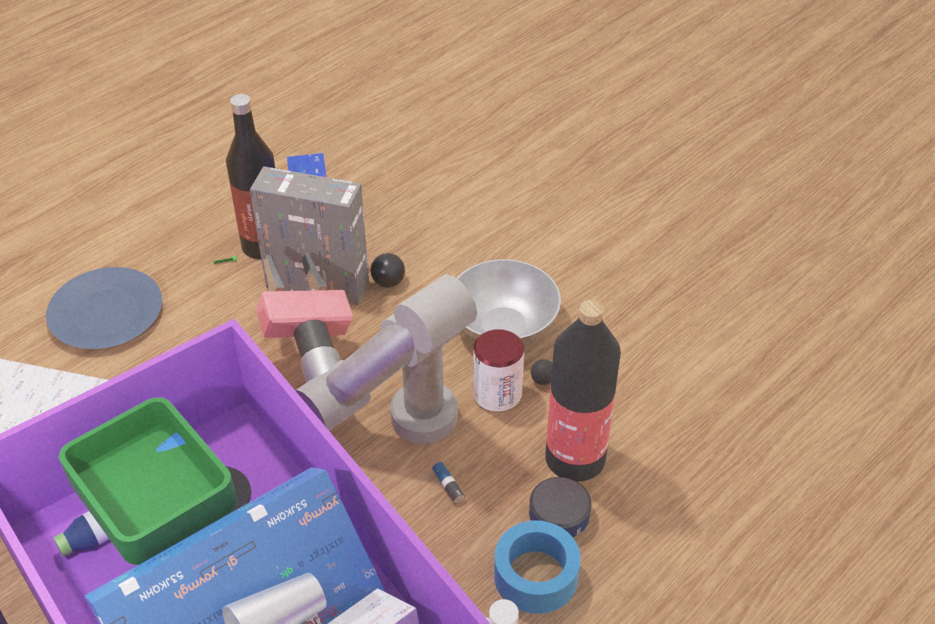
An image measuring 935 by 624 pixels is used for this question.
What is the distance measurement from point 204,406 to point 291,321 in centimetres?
17.9

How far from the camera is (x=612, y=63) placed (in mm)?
2444

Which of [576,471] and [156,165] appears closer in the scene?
[576,471]

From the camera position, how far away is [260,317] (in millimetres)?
1807

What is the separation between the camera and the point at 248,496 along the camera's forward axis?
5.620 ft

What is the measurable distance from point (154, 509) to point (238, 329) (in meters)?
0.288

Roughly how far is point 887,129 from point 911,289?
42.8 cm

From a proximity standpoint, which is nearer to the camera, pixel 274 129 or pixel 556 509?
pixel 556 509

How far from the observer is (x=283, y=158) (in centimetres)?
223.8

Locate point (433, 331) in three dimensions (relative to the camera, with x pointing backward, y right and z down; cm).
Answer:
(-157.6, -4.4, 2.5)

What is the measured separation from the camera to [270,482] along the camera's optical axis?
173.4 centimetres

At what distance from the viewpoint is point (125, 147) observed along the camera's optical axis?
225.9 cm

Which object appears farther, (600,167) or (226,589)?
(600,167)

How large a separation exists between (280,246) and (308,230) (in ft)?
0.230

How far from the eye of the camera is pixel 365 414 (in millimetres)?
1824

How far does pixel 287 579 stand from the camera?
149.6 cm

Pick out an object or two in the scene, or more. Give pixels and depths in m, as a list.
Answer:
- battery (448, 482): 1.717 m
- ball (388, 269): 1.967 m

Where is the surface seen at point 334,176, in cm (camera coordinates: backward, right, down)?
(-220.2, -24.1, -24.5)
